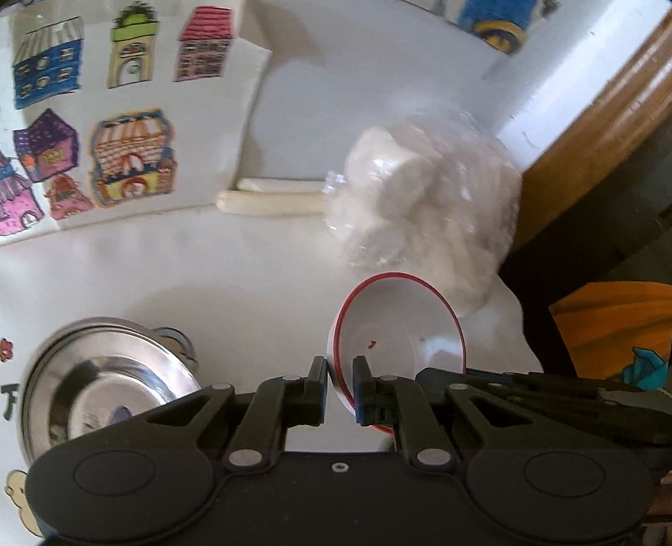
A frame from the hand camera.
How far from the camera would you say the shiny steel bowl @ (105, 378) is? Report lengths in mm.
187 mm
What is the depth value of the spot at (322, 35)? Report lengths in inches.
7.5 in
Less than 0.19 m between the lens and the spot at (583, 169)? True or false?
false
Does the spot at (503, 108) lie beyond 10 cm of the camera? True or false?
true
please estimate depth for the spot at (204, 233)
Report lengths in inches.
11.4 in
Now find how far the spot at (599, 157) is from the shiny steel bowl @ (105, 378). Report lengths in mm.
525 mm
